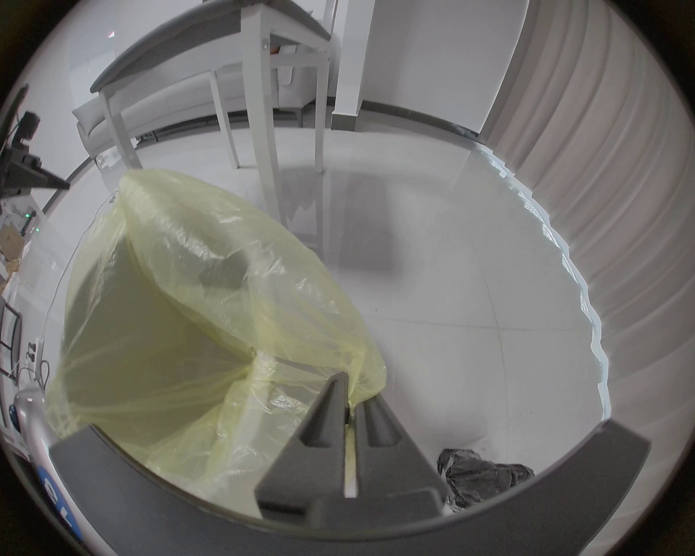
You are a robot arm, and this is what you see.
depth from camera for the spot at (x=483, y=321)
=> 369 mm
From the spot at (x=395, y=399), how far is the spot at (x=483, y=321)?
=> 269 mm
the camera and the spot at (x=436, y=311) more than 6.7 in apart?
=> Yes
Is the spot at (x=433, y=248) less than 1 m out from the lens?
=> Yes
